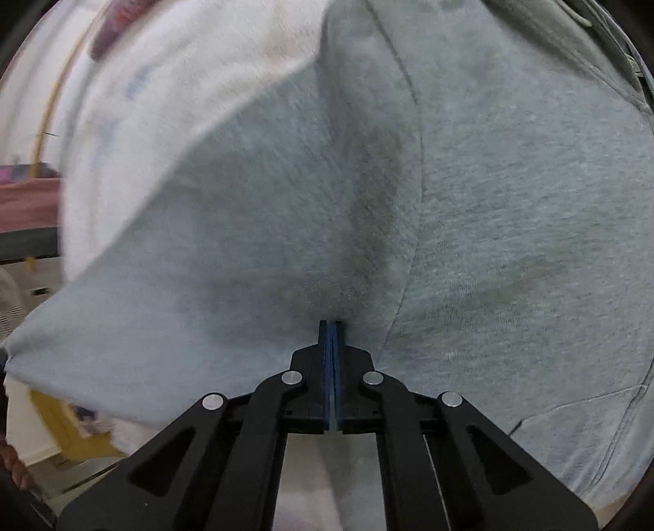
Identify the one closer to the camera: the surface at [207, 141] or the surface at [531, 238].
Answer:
The surface at [531, 238].
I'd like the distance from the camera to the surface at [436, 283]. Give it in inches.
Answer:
4.8 inches.
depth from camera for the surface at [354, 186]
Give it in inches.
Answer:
5.1 inches.
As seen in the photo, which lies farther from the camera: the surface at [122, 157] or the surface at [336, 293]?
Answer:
The surface at [122, 157].
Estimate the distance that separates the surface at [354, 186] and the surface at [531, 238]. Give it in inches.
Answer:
3.9 inches.
